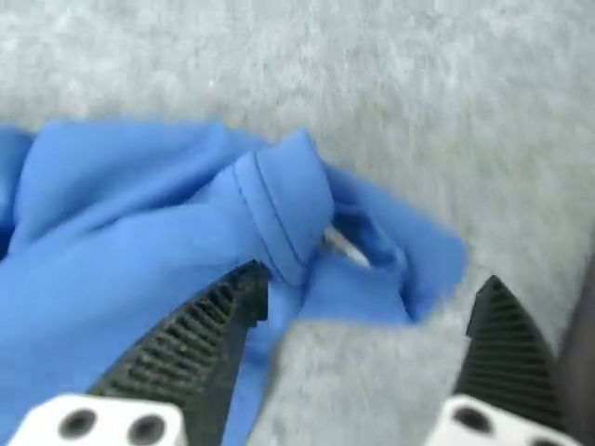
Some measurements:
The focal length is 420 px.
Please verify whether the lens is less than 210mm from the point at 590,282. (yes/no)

yes

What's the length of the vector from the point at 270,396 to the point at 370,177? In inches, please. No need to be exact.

4

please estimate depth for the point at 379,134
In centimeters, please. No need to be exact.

16

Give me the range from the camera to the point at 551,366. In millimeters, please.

90

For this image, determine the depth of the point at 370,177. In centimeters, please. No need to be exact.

16

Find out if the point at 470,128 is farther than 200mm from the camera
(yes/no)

no

